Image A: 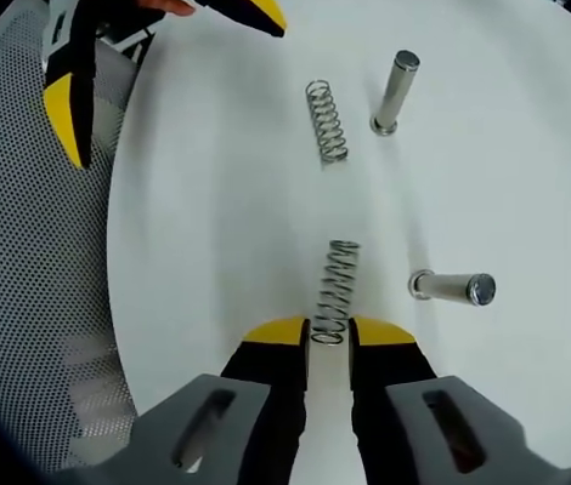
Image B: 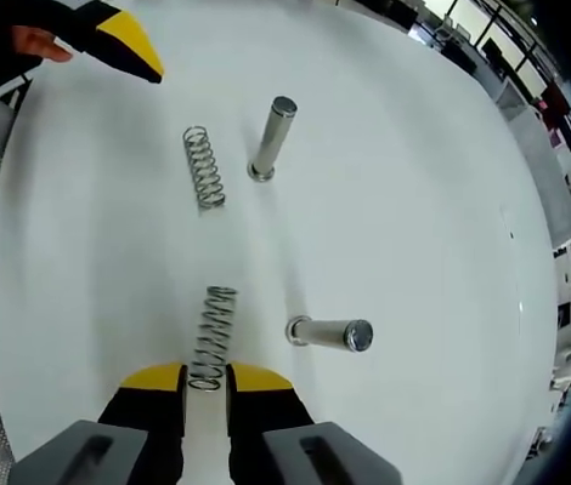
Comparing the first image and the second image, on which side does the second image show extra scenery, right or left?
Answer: right
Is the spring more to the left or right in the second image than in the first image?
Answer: left
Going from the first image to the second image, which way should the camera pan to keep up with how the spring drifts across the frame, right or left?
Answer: left
